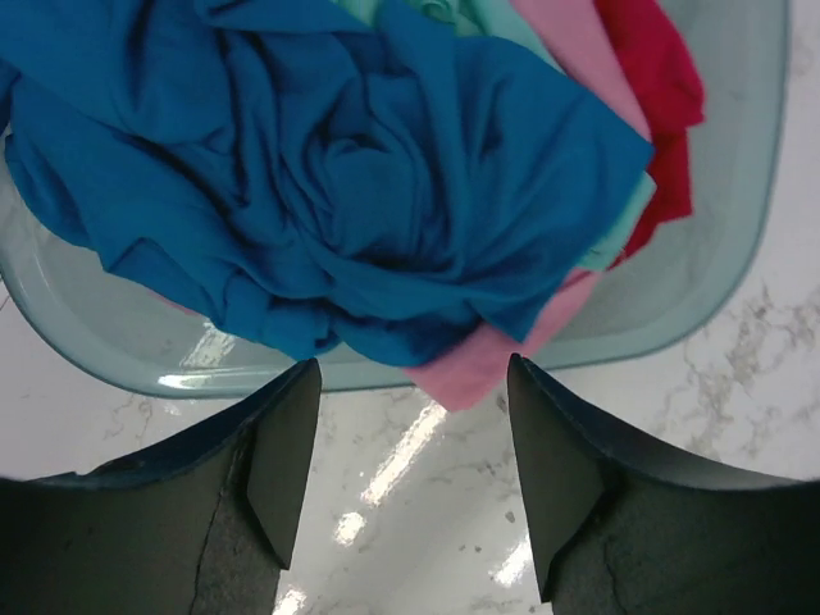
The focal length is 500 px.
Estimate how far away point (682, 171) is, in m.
0.259
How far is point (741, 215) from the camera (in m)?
0.333
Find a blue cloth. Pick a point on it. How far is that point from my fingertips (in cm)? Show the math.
Where the fingertips would meet: at (411, 372), depth: about 14.9 cm
Blue cloth: at (317, 178), depth: about 17.9 cm
Ahead = object depth - fingertip depth = 17.9 - 14.9 = 3.0 cm
Right of the fingertips: about -3.4 cm
Down from the fingertips: about -6.5 cm
Straight-line distance = sqrt(ahead^2 + right^2 + down^2) = sqrt(3.0^2 + (-3.4)^2 + (-6.5)^2) = 7.9 cm
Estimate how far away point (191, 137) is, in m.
0.167
